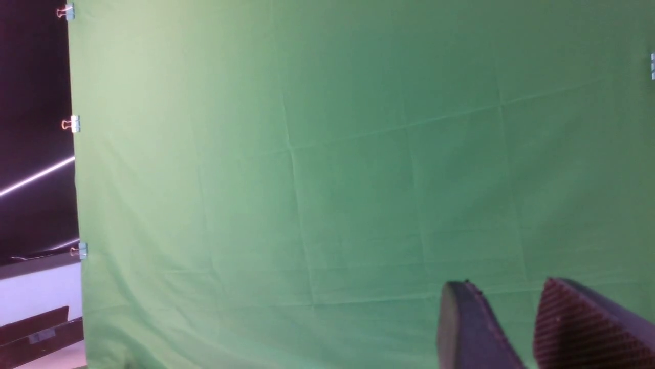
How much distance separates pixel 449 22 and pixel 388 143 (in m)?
0.19

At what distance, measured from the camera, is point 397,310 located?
707 millimetres

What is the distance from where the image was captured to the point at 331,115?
0.74 metres

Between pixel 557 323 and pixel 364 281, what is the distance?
0.63 metres

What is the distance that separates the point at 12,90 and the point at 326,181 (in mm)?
782

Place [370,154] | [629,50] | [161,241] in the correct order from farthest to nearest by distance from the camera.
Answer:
[161,241]
[370,154]
[629,50]

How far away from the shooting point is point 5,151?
1056 mm

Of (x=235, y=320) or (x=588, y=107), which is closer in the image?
(x=588, y=107)

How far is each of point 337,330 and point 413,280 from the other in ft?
0.49

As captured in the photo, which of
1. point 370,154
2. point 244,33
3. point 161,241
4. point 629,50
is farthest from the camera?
point 161,241

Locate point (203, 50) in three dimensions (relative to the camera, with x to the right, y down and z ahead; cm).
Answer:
(-23.5, -25.0, 81.9)

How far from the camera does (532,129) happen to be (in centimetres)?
63.2

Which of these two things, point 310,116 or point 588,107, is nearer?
point 588,107

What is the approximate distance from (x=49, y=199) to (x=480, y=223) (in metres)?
0.93

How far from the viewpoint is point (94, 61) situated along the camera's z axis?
2.979 feet

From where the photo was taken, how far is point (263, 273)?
2.585 ft

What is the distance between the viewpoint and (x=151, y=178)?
0.87m

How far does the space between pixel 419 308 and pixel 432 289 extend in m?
0.04

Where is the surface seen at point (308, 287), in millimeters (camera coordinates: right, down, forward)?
(-47, 154, 759)

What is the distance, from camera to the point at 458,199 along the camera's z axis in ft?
2.20

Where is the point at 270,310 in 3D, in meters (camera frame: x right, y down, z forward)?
(-0.112, 0.198, 0.785)

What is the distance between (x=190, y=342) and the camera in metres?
0.84

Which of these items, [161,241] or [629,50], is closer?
[629,50]
